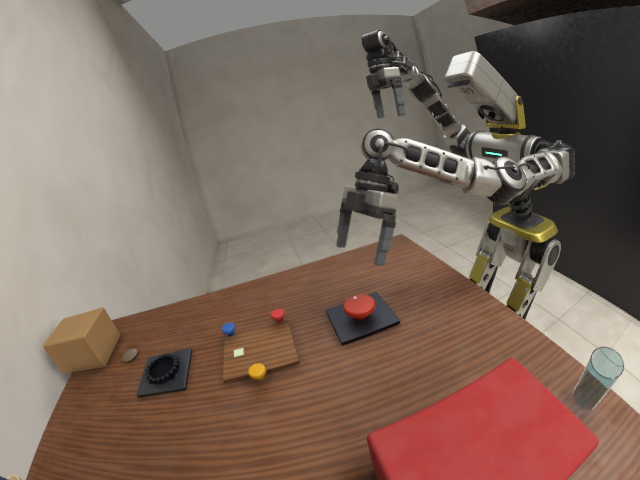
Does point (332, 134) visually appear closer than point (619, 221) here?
No

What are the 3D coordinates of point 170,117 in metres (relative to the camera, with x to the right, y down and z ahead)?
(-1.799, -1.474, 2.818)

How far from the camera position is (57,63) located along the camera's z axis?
73.4 centimetres

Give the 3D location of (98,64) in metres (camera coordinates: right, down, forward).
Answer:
(-1.436, -1.138, 1.154)

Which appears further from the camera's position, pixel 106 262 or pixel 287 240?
pixel 287 240

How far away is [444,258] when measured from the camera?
7.793 feet

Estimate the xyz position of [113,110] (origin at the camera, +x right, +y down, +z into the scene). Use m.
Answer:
(-1.394, -0.874, 1.388)

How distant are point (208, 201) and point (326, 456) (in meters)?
3.88

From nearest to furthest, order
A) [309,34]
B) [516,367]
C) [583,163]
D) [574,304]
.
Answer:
1. [516,367]
2. [583,163]
3. [574,304]
4. [309,34]

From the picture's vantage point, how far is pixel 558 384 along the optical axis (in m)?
0.31

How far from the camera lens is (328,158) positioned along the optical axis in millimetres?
3980

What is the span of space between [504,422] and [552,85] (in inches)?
85.96

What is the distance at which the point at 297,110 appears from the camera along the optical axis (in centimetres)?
363.2

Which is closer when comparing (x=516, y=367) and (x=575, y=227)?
(x=516, y=367)

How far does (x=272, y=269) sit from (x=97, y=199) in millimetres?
1982

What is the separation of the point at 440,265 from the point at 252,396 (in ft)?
1.98

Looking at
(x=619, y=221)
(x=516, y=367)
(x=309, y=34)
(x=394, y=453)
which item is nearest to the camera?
(x=394, y=453)

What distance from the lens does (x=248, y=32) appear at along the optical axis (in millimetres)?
3057

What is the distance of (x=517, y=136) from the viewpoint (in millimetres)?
670

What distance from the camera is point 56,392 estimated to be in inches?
20.28

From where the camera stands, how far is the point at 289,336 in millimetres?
611

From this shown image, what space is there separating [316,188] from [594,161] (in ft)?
11.43

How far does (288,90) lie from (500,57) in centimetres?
276.0
